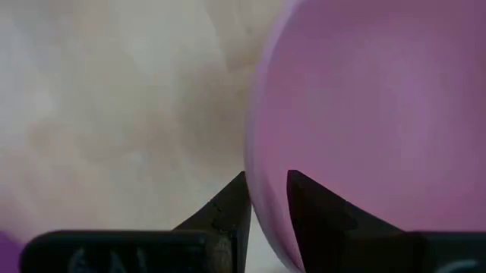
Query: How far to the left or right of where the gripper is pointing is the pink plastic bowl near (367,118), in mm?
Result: 61 millimetres right.
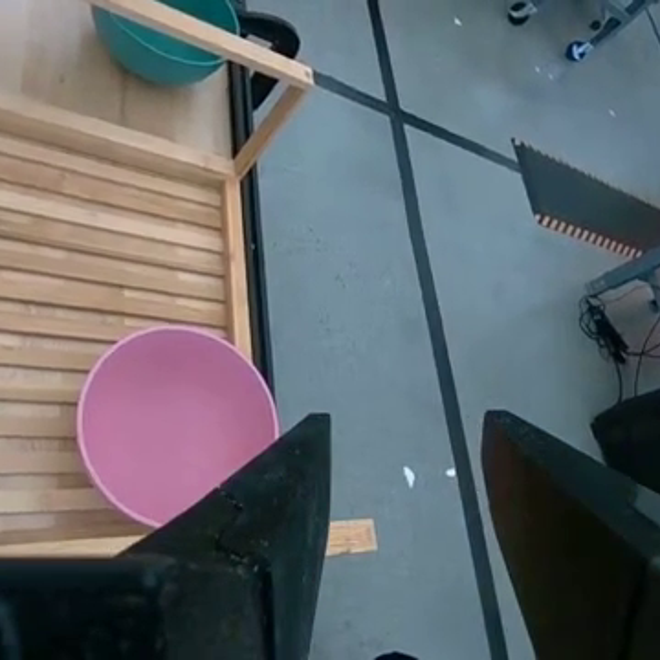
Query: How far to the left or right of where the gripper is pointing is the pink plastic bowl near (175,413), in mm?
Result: 150 millimetres left.
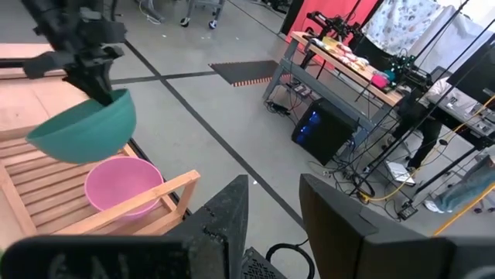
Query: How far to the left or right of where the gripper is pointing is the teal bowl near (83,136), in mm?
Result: 225 millimetres left.
